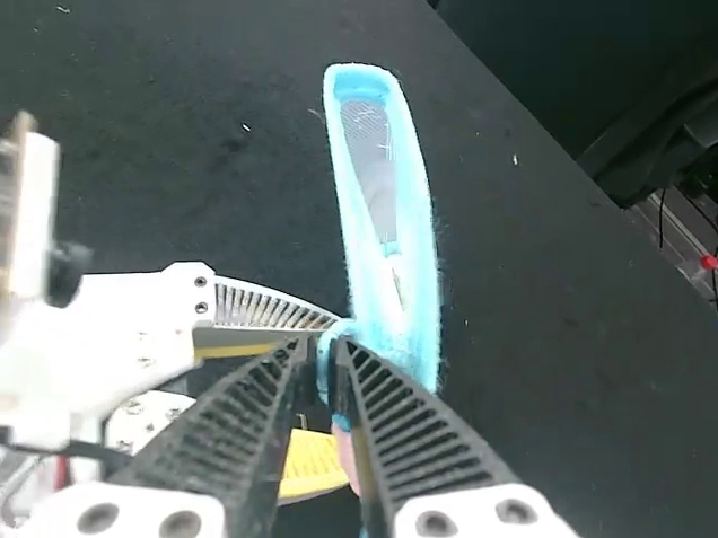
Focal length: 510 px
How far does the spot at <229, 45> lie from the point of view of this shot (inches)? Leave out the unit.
17.7
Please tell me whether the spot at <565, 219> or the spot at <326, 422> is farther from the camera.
spot at <565, 219>
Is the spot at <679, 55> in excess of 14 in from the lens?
Yes.
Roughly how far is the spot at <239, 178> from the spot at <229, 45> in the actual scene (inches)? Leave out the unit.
5.5
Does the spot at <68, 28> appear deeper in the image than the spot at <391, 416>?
Yes.
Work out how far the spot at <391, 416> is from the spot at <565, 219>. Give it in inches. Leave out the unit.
15.2
